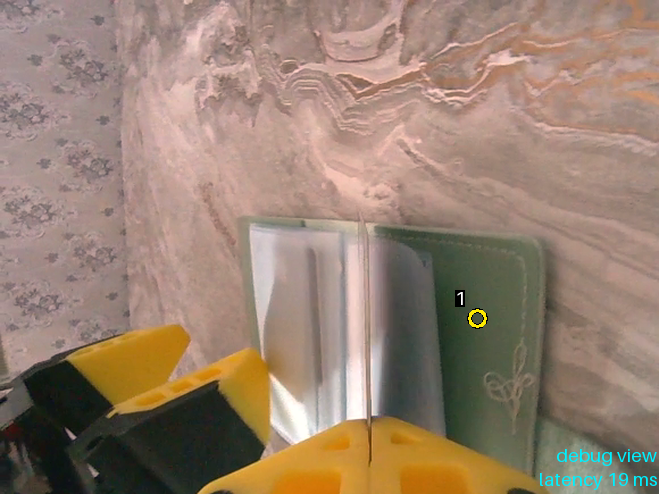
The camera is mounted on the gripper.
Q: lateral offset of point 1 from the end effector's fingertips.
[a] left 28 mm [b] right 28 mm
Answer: [b]
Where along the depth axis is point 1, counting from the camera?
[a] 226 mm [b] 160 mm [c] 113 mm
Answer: [c]
